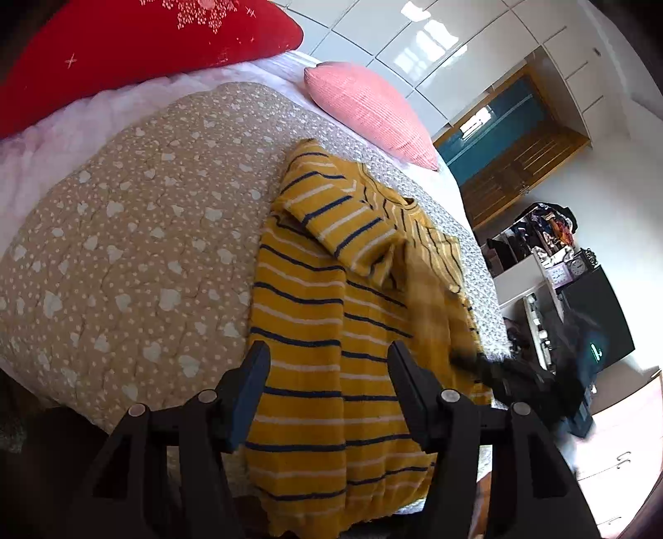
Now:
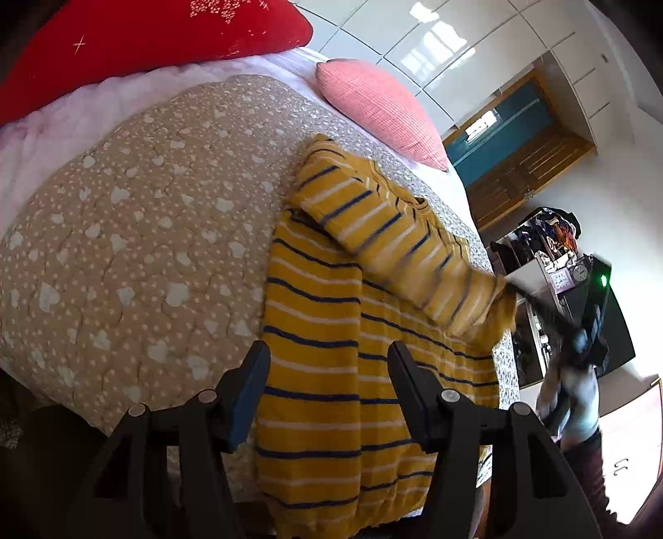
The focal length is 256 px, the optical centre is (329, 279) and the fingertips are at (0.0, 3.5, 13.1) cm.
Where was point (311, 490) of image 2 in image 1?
[298, 483]
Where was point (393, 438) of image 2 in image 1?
[380, 433]
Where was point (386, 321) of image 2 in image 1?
[371, 320]
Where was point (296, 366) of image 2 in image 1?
[280, 364]
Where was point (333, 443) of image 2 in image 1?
[317, 437]
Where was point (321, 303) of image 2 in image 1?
[305, 304]
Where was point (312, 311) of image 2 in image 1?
[295, 312]
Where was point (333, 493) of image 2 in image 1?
[319, 486]
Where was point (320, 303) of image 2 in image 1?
[304, 305]
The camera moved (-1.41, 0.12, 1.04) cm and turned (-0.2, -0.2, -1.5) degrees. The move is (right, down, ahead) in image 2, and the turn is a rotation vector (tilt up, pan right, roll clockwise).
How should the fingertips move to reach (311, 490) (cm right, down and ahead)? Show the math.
In image 1: (298, 483)
Lens distortion: too large to triangulate
Depth by eye ≈ 13.0 cm
Right of the camera ≈ -1.2 cm
Down from the camera ≈ 14.5 cm
Offset = (right, down, depth) − fingertips = (-1.2, 14.5, 13.0) − (0.0, 3.5, 13.1) = (-1.2, 11.0, -0.1) cm
Would closing now pinch that exact spot? no
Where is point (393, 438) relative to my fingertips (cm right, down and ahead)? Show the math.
In image 1: (380, 433)
Lens distortion: too large to triangulate
Depth by eye ≈ 18.8 cm
Right of the camera ≈ 5.7 cm
Down from the camera ≈ 14.0 cm
Offset = (right, down, depth) − fingertips = (5.7, 14.0, 18.8) − (0.0, 3.5, 13.1) = (5.7, 10.5, 5.7) cm
Would closing now pinch that exact spot? no
